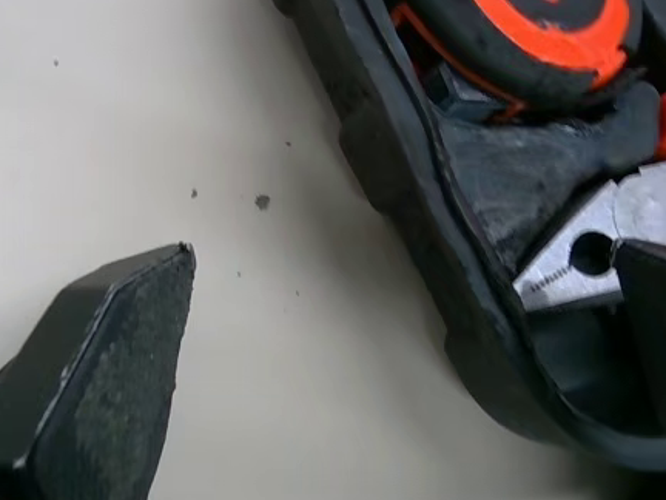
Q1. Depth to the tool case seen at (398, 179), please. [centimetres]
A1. ~10.7 centimetres

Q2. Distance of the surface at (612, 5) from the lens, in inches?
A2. ~4.6 inches

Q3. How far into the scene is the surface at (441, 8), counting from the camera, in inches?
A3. ~4.0 inches

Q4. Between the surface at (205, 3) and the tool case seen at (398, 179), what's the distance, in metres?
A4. ~0.053 metres

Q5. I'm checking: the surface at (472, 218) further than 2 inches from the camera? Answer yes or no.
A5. Yes

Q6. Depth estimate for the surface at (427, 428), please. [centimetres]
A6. ~11.4 centimetres

